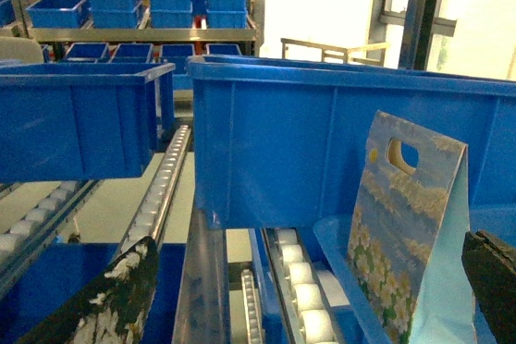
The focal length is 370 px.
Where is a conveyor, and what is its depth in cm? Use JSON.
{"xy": [301, 304], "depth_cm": 32.5}
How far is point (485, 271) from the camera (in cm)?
9.3
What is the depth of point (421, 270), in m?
0.23
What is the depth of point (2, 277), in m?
0.38
